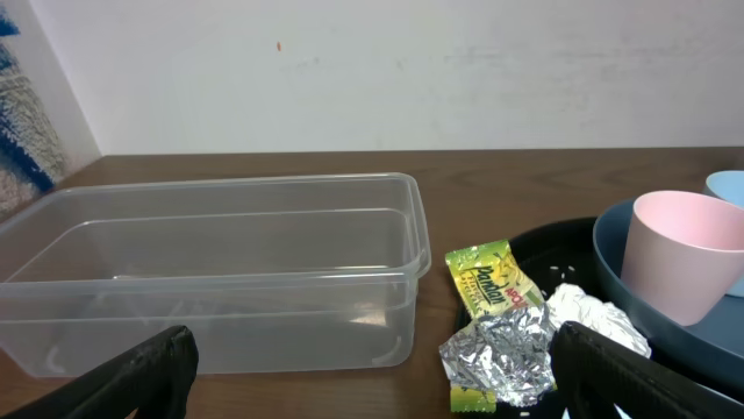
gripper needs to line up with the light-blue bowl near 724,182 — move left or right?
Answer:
Right
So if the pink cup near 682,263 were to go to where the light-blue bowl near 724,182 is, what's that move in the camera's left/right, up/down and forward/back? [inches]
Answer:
Right 3.2in; up 2.3in; forward 2.3in
